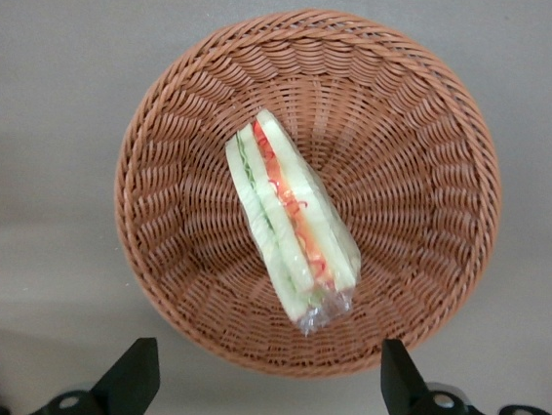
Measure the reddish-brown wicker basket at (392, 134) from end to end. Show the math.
True span ≈ 28.5 cm
Edges: (115, 193), (499, 193)
Span in the image = 499 − 115 = 384 px
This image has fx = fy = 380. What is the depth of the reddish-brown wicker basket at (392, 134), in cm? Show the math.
Depth = focal length × true span ÷ span in the image = 380 × 28.5 ÷ 384 = 28.2 cm
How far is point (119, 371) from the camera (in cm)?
12.0
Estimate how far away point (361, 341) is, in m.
0.34
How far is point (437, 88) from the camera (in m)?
0.25
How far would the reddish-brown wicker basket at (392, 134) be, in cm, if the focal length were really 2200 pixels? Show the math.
Depth = focal length × true span ÷ span in the image = 2200 × 28.5 ÷ 384 = 163.3 cm
